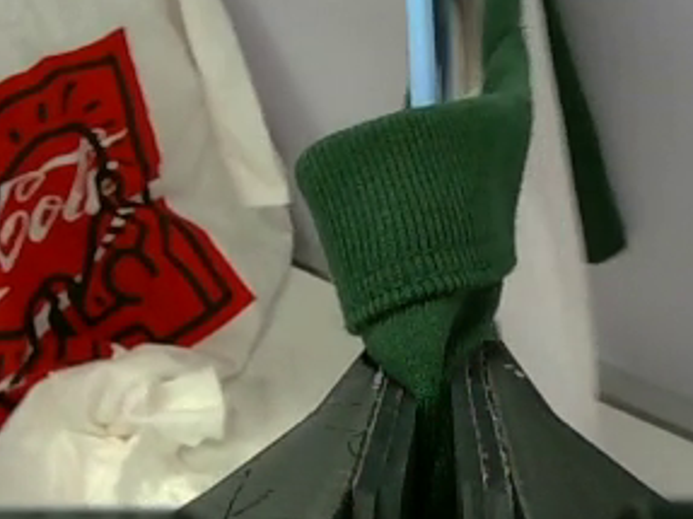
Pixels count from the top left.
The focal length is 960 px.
**is pixel <259, 196> closer than 40 cm to the camera
a) No b) Yes**
a

**Estimate how far from the lens pixel <387, 293> is.
a) 23.5 cm b) 44.9 cm c) 85.6 cm d) 12.3 cm**
d

**Taking depth into account, what's the distance between pixel <387, 293> and pixel <626, 39>?
a) 33.9 cm b) 15.6 cm**
a

**How far does the camera sit from pixel <170, 59>?
a) 31.3 cm b) 58.9 cm**
b

**distance camera pixel <6, 481>
a) 105.6 cm b) 60.7 cm**
b

